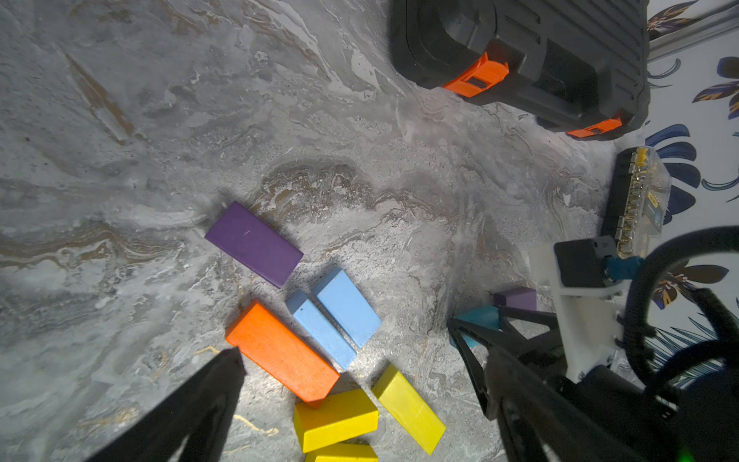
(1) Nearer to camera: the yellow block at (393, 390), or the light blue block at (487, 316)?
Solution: The yellow block
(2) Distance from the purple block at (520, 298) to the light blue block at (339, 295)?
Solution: 0.236 meters
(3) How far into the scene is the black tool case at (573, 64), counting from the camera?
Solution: 0.282 meters
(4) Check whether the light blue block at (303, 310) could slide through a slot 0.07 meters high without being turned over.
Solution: Yes
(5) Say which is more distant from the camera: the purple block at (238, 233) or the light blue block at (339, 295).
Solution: The light blue block
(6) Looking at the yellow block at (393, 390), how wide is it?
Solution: 0.029 meters
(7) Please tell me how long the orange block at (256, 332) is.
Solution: 0.090 meters
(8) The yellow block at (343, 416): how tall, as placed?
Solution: 0.030 meters
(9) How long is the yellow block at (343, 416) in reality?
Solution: 0.061 meters
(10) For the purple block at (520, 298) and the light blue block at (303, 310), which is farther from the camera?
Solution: The purple block
